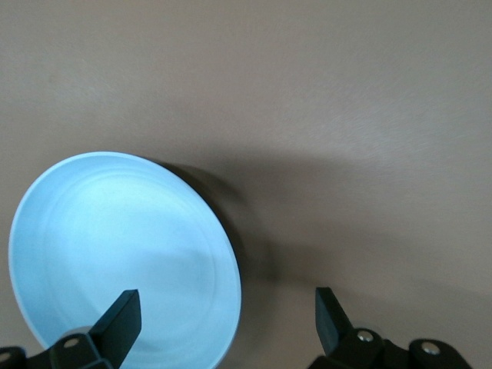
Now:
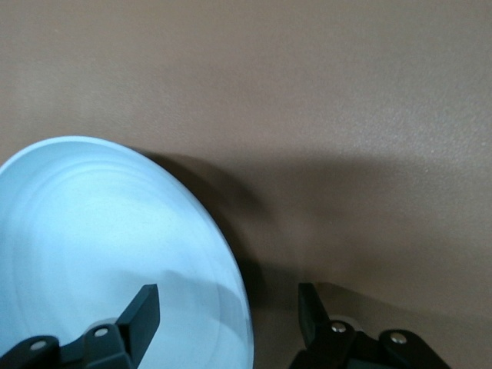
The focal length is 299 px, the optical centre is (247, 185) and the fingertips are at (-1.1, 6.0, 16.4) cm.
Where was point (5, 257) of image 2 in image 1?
[38, 248]
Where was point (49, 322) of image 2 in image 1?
[76, 298]
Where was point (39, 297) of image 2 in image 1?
[67, 279]
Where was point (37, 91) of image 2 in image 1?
[64, 109]
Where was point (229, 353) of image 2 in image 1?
[221, 310]
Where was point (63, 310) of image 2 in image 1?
[88, 288]
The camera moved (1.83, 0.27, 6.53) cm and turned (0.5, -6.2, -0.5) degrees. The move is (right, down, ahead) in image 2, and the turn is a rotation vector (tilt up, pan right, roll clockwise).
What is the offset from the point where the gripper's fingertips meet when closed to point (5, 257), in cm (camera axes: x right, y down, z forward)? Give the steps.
Same point in image 1: (38, 248)
Lens distortion: small
Without the rotation = (38, 248) rotated by (-0.5, 6.2, 0.5) degrees = (82, 245)
Disparity in x = 82 - 5 = 77 px
Pixels from centre = 82 - 247 = -165 px
Depth = (focal length * move right - pixels from centre * move ahead) / disparity = (299 * 1.83 - (-165) * 6.53) / 77 = (547.17 - (-1077.45)) / 77 = 1624.62 / 77 = 21.1 cm
Right of the camera ≈ -17.3 cm
Down from the camera ≈ 5.1 cm
Offset = (right, down, depth) - fingertips = (-17.3, 5.1, 21.1) - (-1.1, 6.0, 16.4) = (-16.2, -0.9, 4.7) cm
Would closing now pinch that exact spot? no
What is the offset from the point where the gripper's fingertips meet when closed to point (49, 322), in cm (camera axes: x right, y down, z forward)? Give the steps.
Same point in image 1: (76, 298)
Lens distortion: small
Without the rotation = (76, 298) rotated by (-0.5, 6.2, 0.5) degrees = (115, 294)
Disparity in x = 115 - 49 = 66 px
Pixels from centre = 115 - 247 = -132 px
Depth = (focal length * move right - pixels from centre * move ahead) / disparity = (299 * 1.83 - (-132) * 6.53) / 66 = (547.17 - (-861.96)) / 66 = 1409.13 / 66 = 21.4 cm
Right of the camera ≈ -14.4 cm
Down from the camera ≈ 9.9 cm
Offset = (right, down, depth) - fingertips = (-14.4, 9.9, 21.4) - (-1.1, 6.0, 16.4) = (-13.3, 3.9, 5.0) cm
Would closing now pinch that exact spot? no
